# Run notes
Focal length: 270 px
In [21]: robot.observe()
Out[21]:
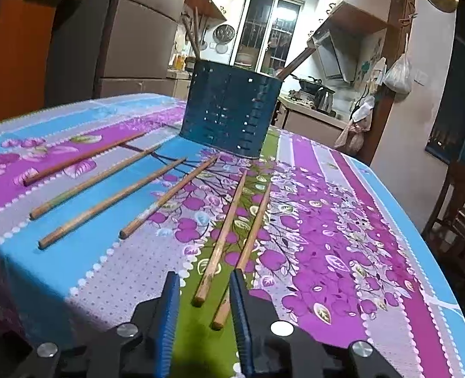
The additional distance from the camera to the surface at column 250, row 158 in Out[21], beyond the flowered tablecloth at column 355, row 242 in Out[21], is 0.157 m.
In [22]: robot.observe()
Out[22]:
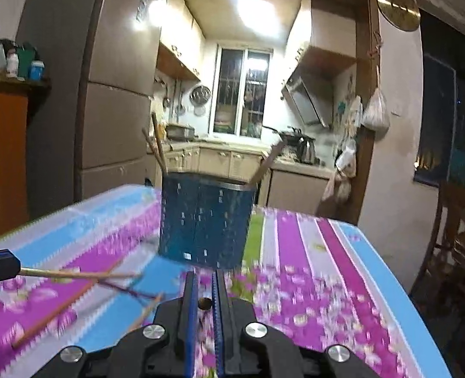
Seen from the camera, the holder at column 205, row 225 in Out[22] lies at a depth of 0.399 m.
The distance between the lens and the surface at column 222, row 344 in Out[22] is 0.073 m.
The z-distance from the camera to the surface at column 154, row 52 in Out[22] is 1.295 m.
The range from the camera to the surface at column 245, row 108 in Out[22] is 3.704 m.
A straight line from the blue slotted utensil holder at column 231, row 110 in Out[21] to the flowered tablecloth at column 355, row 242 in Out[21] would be 0.268 m long.
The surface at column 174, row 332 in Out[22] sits 0.077 m from the camera.
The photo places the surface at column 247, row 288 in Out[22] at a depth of 0.376 m.
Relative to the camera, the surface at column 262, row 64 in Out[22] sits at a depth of 3.536 m.
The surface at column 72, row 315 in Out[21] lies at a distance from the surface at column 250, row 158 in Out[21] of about 0.366 m.
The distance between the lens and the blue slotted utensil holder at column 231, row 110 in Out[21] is 0.413 m.
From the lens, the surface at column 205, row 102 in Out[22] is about 3.577 m away.
